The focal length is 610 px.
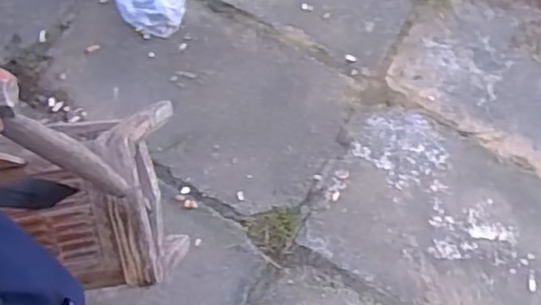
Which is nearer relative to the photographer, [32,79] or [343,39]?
[32,79]

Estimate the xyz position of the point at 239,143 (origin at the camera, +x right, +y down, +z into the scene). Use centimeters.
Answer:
(-8.2, -2.3, 161.6)

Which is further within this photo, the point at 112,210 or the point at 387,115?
the point at 387,115

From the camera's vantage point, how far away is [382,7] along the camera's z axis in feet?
6.13

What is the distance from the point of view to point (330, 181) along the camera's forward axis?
158.5 centimetres

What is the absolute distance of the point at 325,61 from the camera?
68.94 inches

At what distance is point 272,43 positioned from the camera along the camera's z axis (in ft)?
5.80

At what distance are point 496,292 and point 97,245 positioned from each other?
3.233 feet

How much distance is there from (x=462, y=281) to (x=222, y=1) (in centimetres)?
103.4

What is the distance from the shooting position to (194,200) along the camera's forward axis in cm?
152.7

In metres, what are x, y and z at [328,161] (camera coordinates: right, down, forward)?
(0.153, 0.024, 1.610)

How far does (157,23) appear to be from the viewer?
67.94 inches

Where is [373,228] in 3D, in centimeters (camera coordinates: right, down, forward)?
(25.8, 19.0, 153.7)

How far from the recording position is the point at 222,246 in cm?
148.8

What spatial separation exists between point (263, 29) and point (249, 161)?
1.426 ft

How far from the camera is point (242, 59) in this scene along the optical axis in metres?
1.72

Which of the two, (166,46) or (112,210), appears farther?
(166,46)

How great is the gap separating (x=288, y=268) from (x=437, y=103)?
65.9 centimetres

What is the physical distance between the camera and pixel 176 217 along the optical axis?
151.2cm

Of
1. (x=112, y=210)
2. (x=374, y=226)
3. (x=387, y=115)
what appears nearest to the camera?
(x=112, y=210)

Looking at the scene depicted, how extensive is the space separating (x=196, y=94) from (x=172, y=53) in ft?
0.48

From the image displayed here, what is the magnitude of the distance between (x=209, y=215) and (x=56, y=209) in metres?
0.53

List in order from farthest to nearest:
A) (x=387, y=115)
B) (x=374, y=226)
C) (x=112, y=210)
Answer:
(x=387, y=115) > (x=374, y=226) > (x=112, y=210)
